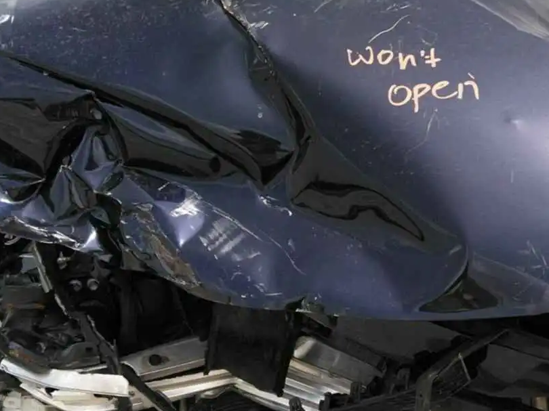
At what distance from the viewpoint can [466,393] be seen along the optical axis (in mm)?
1661

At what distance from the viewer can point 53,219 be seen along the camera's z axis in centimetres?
173

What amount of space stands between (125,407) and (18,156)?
1.65 feet

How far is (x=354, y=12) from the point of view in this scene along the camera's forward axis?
1.74 metres

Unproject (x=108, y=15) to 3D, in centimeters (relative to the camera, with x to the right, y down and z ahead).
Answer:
(-31, -35, 182)

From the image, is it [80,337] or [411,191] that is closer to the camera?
[411,191]

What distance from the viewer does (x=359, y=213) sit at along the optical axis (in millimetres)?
1567

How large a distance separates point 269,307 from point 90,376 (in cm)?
44

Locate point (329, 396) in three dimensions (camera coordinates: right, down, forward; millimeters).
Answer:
(99, 338, 1718)

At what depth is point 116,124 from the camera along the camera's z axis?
172cm

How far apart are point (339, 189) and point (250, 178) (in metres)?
0.17

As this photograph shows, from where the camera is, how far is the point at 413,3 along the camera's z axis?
175cm

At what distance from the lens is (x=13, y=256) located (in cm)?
195

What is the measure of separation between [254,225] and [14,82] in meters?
0.52

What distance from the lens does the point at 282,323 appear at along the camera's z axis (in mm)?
1697

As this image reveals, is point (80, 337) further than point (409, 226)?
Yes

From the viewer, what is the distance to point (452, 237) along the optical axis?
1462 millimetres

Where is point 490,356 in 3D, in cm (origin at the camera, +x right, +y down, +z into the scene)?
(35, 25, 155)

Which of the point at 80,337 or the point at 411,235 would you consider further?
the point at 80,337

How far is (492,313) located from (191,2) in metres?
0.81

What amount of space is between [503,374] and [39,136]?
911 mm
